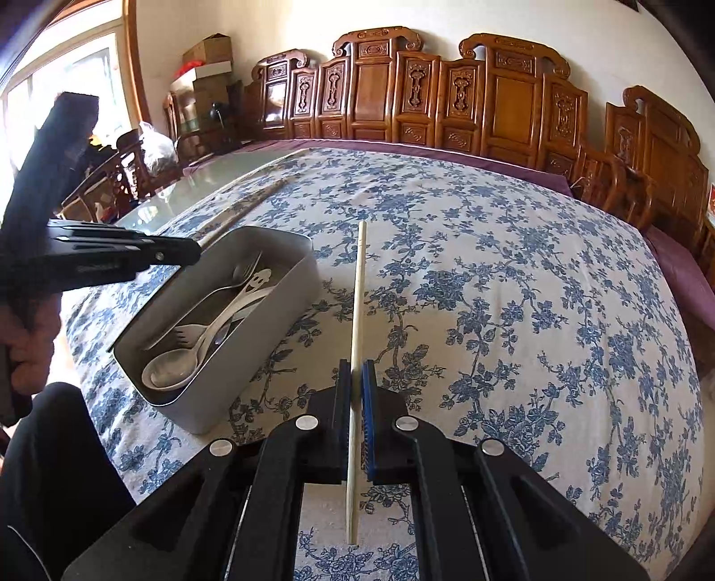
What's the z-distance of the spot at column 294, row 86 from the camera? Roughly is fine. Maybe 1302 mm.
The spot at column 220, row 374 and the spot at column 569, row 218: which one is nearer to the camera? Closer: the spot at column 220, row 374
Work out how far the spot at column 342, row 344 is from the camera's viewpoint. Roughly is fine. Approximately 239 mm.
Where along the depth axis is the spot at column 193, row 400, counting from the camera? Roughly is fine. Estimated at 158 mm.
